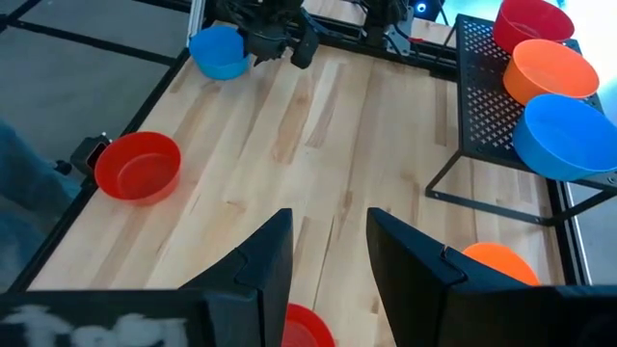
For the fingertips to be even with the black perforated tray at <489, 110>, the arm must advance 36 centimeters.
The arm's lateral step to align the jaws with the black perforated tray is 25 centimeters right.
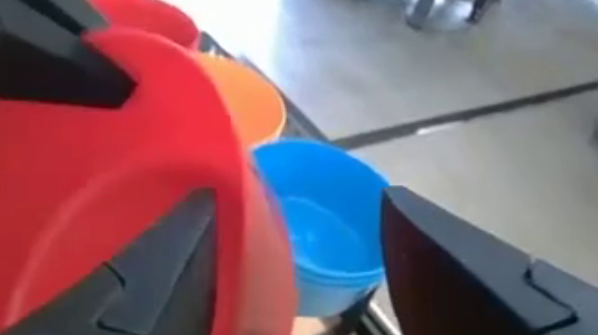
For the fingertips to be even with the blue bowl at <325, 186>, the arm must advance 28 centimeters.
The arm's lateral step to align the jaws with the blue bowl at <325, 186> is 4 centimeters right.
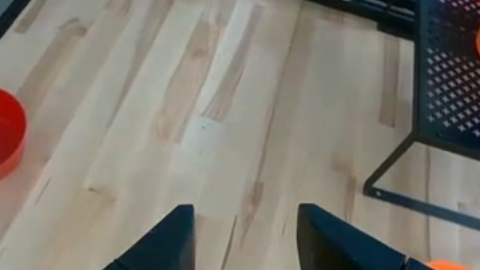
For the fingertips to be even with the black perforated tray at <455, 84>, the arm must advance 36 centimeters.
The arm's lateral step to align the jaws with the black perforated tray is 24 centimeters right.
